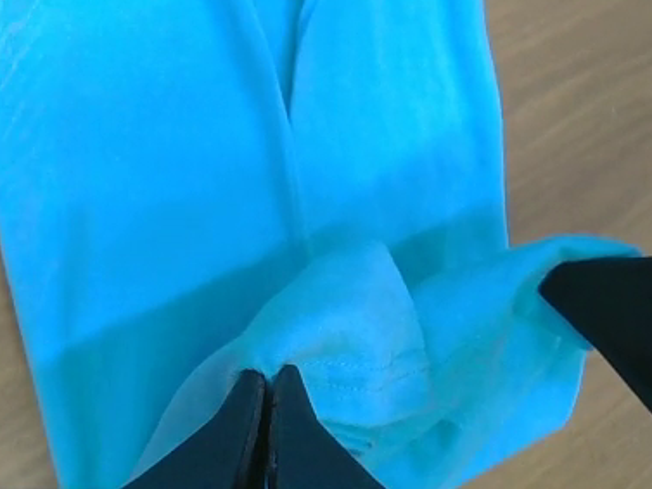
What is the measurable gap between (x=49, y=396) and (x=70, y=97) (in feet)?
0.323

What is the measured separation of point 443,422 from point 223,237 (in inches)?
3.96

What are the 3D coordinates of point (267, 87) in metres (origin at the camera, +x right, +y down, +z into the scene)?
(-0.022, -0.057, 0.251)

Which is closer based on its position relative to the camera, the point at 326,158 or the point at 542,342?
the point at 542,342

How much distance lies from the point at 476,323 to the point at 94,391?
0.130m

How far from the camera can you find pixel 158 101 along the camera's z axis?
233 mm

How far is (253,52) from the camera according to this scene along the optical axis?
24.8cm

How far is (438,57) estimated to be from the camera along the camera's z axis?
0.947 feet

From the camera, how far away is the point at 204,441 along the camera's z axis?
0.096 metres

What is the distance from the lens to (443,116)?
290 millimetres

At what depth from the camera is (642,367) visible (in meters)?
0.194

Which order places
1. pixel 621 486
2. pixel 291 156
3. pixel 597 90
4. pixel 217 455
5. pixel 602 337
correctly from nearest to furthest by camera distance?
pixel 217 455, pixel 602 337, pixel 291 156, pixel 597 90, pixel 621 486

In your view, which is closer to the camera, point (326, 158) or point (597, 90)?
point (326, 158)

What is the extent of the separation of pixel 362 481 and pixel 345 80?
207 mm

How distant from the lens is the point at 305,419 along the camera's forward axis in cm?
10.6

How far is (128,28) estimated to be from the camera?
22.7 centimetres

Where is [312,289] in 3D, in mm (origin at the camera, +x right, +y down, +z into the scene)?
(-4, 14, 203)

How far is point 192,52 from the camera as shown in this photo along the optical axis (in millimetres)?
238

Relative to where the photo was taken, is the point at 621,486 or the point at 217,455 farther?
the point at 621,486

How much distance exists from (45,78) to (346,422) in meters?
0.143

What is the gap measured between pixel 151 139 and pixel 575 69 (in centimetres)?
21.1

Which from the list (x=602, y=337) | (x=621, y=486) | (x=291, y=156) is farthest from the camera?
(x=621, y=486)

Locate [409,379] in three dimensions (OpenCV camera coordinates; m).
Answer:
(0.025, 0.040, 0.201)
